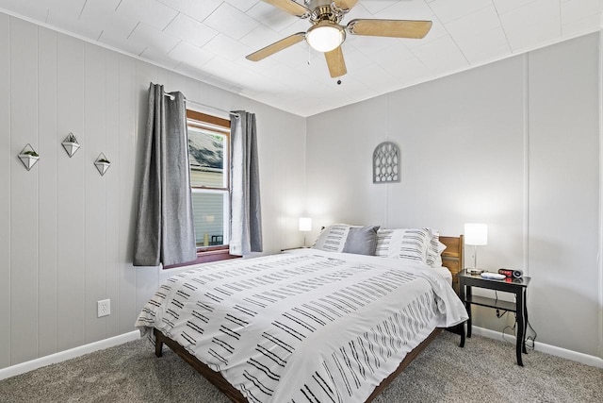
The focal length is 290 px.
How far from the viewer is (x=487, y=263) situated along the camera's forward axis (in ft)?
9.21

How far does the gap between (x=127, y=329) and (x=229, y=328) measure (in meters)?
1.69

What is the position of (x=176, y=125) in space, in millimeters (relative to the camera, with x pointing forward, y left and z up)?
(2879, 1229, 742)

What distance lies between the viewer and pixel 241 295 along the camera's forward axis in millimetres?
1780

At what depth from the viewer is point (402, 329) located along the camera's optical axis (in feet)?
5.89

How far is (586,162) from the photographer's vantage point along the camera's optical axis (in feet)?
7.65

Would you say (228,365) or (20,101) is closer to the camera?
(228,365)

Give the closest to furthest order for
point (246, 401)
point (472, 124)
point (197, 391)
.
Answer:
point (246, 401) < point (197, 391) < point (472, 124)

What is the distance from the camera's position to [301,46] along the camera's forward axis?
2553 millimetres

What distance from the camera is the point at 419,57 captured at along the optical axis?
2.72m

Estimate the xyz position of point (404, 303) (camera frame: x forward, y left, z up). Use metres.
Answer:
(1.89, -0.67, -0.66)

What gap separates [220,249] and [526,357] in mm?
3093

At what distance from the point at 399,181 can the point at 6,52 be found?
11.9ft

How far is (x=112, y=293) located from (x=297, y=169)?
272 cm

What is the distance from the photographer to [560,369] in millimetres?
2189

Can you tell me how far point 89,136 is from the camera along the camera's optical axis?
2473 mm

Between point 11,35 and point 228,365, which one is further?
point 11,35

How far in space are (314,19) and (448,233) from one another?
239 centimetres

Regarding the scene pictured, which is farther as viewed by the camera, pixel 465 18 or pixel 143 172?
pixel 143 172

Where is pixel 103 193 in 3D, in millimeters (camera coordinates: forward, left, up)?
(2545, 1726, 66)

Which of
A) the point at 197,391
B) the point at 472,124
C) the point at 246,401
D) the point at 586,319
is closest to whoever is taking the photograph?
the point at 246,401

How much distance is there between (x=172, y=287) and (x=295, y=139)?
2.84 m

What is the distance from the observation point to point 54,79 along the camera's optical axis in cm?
230
